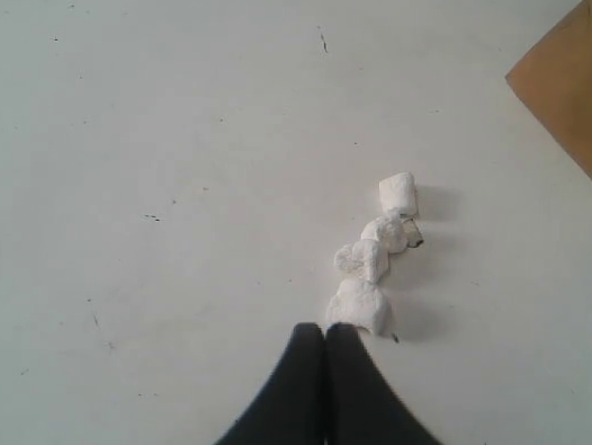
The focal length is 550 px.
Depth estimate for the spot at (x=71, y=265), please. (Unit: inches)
about 11.2in

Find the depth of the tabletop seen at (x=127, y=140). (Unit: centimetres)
about 35.6cm

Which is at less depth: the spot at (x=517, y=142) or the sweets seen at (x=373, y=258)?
the sweets seen at (x=373, y=258)

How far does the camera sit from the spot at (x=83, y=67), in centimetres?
about 41.1cm

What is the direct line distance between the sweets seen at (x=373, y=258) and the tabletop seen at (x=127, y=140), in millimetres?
about 179mm

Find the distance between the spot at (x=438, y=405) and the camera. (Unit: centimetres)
about 24.0cm

